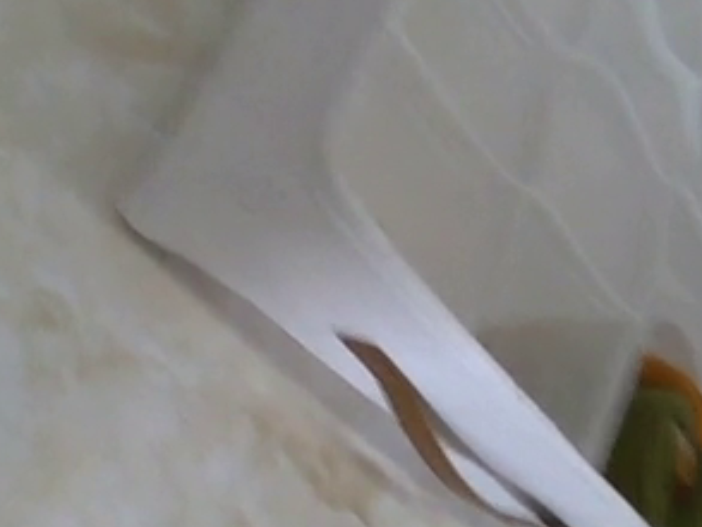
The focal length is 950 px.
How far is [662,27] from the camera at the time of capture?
40.4cm

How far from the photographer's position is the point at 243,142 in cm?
26.9

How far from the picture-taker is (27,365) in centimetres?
28.5

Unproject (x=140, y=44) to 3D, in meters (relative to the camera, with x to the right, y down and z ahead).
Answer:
(-0.072, -0.074, 0.321)

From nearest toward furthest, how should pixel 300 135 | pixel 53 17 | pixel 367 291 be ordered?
pixel 300 135, pixel 367 291, pixel 53 17

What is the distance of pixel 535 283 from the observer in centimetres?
35.6

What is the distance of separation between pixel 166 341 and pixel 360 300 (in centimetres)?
8.2

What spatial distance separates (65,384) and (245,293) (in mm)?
71

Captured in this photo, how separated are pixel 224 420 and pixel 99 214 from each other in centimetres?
8.6

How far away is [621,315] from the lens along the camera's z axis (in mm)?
378

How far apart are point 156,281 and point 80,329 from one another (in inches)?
1.31

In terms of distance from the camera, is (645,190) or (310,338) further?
(645,190)

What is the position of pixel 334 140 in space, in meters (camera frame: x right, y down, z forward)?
(-0.004, -0.030, 0.231)

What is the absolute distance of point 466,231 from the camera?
1.107ft

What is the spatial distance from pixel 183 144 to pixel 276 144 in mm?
71

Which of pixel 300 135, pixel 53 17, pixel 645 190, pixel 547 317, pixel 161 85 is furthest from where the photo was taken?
pixel 645 190

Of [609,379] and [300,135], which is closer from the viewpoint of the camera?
[300,135]

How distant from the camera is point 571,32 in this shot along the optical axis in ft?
1.213

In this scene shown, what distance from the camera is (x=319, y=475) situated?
364mm

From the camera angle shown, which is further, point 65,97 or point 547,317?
point 547,317

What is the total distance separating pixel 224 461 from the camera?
334 mm

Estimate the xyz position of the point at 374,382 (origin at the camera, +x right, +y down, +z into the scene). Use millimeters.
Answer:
(9, 44, 351)

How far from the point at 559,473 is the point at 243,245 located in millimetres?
131
